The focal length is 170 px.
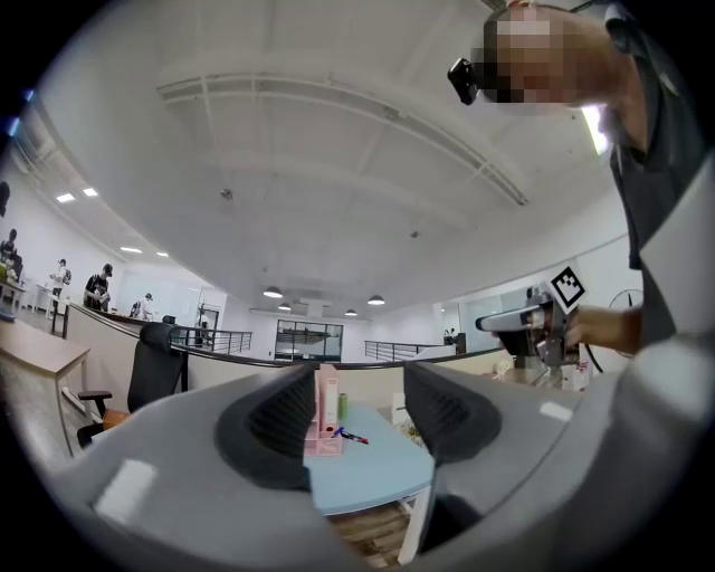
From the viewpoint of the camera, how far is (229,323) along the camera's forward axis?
4.801 m

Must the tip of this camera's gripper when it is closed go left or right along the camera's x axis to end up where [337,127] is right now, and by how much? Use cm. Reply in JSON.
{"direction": "left", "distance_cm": 30.9}

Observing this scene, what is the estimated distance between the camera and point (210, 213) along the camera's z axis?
255.1 centimetres

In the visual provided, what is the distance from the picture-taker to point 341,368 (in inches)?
43.42

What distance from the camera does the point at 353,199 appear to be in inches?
114.56

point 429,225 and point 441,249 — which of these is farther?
point 441,249

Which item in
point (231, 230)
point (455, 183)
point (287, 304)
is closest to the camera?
point (455, 183)

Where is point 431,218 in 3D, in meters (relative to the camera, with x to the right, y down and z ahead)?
(1.494, -1.388, 3.279)

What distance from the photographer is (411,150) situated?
195.6cm

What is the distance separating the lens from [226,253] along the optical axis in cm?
359.4

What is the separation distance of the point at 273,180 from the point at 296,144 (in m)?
0.832

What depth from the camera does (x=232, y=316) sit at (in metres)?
5.003

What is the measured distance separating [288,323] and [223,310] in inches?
121.28

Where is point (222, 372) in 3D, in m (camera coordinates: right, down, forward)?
(-0.888, 0.572, 0.824)

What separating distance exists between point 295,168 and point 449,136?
2.229 metres

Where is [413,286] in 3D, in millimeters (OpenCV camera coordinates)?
(1626, 86, 5050)

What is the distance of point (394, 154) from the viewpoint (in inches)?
81.03

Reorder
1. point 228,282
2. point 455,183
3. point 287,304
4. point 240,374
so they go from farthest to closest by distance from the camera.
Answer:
point 287,304 → point 228,282 → point 455,183 → point 240,374

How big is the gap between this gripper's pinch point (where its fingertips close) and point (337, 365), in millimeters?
1152

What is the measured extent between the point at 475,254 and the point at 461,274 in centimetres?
54.9

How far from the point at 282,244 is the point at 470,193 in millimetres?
4494

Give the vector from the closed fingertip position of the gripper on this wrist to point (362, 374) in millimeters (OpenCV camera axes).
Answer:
(1, 609, 1021)

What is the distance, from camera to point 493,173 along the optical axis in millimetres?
1796

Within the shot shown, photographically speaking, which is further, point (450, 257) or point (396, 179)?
point (450, 257)

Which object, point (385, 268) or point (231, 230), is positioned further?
point (385, 268)

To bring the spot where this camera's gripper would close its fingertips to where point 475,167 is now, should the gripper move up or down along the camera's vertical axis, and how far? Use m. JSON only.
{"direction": "up", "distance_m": 1.704}

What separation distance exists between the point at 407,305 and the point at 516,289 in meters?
3.323
